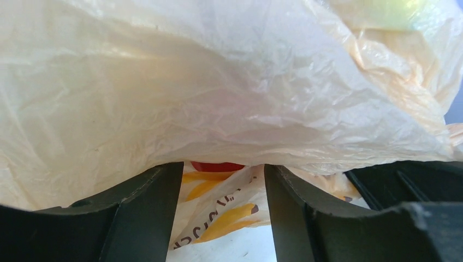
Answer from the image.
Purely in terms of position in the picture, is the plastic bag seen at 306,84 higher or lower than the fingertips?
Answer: In the picture, the plastic bag seen at 306,84 appears higher than the fingertips.
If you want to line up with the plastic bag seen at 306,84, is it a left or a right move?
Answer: The answer is right.
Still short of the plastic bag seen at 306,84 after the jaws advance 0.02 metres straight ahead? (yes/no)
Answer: No
